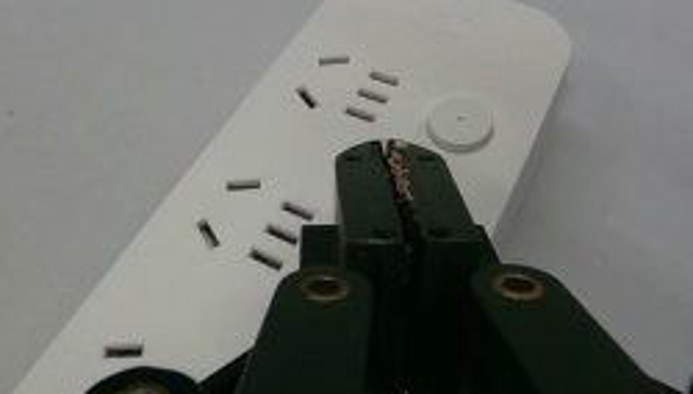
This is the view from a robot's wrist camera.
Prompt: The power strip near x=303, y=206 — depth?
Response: 12.9 cm

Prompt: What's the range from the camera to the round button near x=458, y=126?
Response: 13.7 cm

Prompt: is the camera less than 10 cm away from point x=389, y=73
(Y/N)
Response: N

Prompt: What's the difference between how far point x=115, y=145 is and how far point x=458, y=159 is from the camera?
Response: 4.7 cm

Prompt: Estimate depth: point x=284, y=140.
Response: 13.9 cm

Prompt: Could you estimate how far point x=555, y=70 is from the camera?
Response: 14.7 cm

